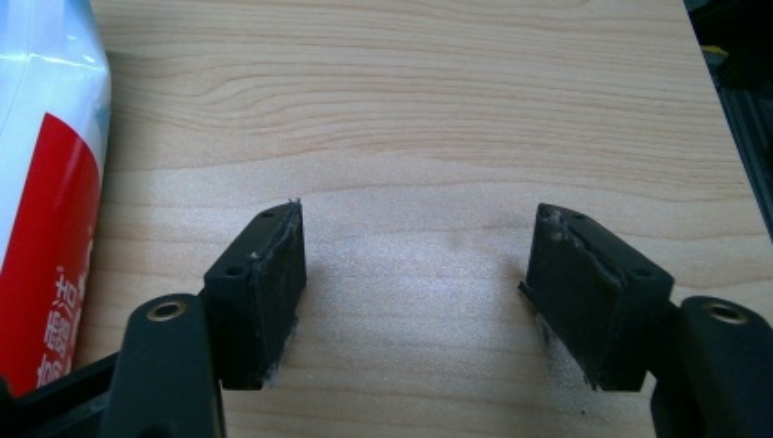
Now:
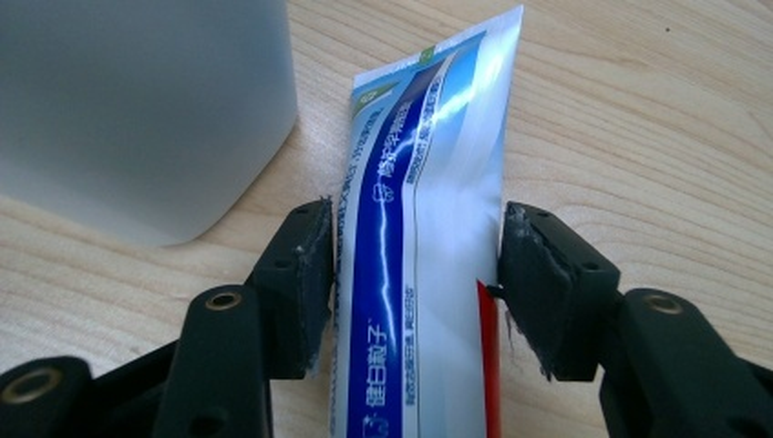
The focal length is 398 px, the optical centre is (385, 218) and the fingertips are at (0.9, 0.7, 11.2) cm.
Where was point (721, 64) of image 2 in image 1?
out of view
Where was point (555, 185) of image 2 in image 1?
[220, 69]
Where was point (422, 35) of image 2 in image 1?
out of view
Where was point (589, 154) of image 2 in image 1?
[254, 41]
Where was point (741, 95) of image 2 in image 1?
out of view
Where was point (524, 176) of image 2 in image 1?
[187, 70]
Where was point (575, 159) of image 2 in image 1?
[240, 48]
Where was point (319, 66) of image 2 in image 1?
out of view
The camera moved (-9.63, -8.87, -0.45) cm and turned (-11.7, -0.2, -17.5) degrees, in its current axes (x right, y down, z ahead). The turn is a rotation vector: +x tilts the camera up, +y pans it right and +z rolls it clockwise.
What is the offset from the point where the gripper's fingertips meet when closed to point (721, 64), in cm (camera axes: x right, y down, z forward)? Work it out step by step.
Match in image 1: out of view, so can't triangulate
Depth by eye ≈ 16.0 cm
Right of the camera = (x - centre x) * depth / focal length = (721 - 385) * 16.0 / 398 = 13.5 cm
Down from the camera = (y - centre y) * depth / focal length = (64 - 218) * 16.0 / 398 = -6.2 cm
Offset = (right, down, depth) - fingertips = (13.5, -6.2, 16.0) - (0.9, 0.7, 11.2) = (12.6, -6.9, 4.8) cm
Between the fingers? no
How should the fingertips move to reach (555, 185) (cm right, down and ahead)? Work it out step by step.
Match in image 1: (220, 69)
Lens distortion: small
Without the rotation = (220, 69) rotated by (11.7, 0.2, 17.5) degrees = (274, -82)
Shift in x = 274 - 555 = -281 px
Pixels from centre = 274 - 385 = -111 px
Depth = (focal length * move right - pixels from centre * move ahead) / shift = (398 * (-9.63) - (-111) * (-0.45)) / (-281) = (-3832.74 - 49.95) / (-281) = -3882.69 / (-281) = 13.8 cm
Right of the camera = (x - centre x) * depth / focal length = (555 - 385) * 13.8 / 398 = 5.9 cm
Down from the camera = (y - centre y) * depth / focal length = (185 - 218) * 13.8 / 398 = -1.1 cm
Offset = (right, down, depth) - fingertips = (5.9, -1.1, 13.8) - (0.9, 0.7, 11.2) = (5.0, -1.8, 2.6) cm
Between the fingers? no
